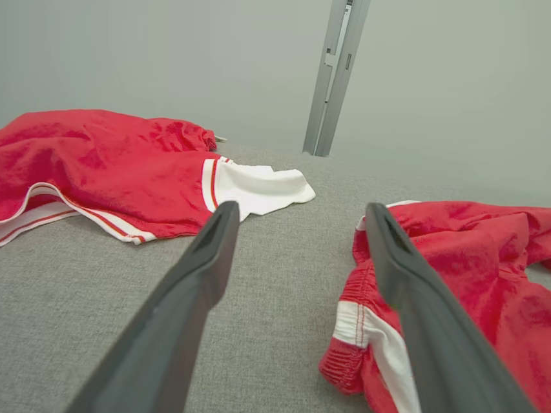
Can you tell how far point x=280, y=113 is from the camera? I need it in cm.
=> Point x=280, y=113 has a depth from the camera of 79 cm.
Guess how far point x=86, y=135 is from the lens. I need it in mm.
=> Point x=86, y=135 is at a depth of 326 mm.
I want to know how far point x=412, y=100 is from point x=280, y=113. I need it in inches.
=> From point x=412, y=100 to point x=280, y=113 it is 13 in.
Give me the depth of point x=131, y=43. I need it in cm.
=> Point x=131, y=43 sits 71 cm from the camera.
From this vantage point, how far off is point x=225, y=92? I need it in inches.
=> In camera coordinates, point x=225, y=92 has a depth of 30 in.
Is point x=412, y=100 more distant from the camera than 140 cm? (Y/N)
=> N
